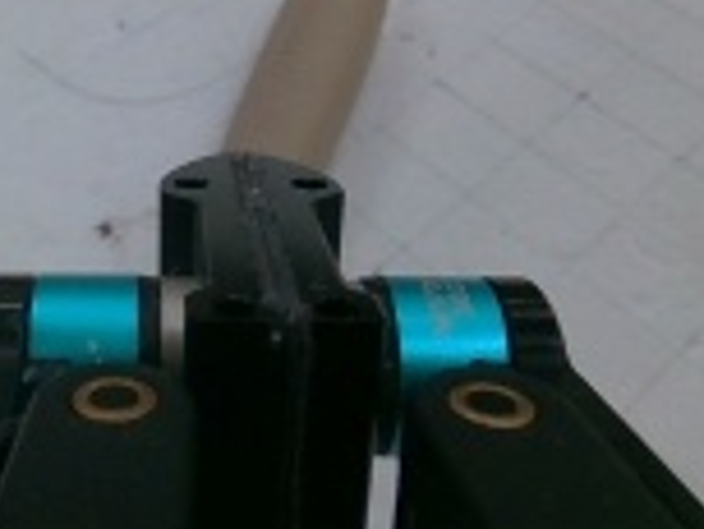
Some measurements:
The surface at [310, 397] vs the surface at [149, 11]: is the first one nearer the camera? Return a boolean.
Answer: true
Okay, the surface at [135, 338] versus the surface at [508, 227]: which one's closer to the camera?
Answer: the surface at [135, 338]
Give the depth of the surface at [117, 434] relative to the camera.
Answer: 6.1 centimeters
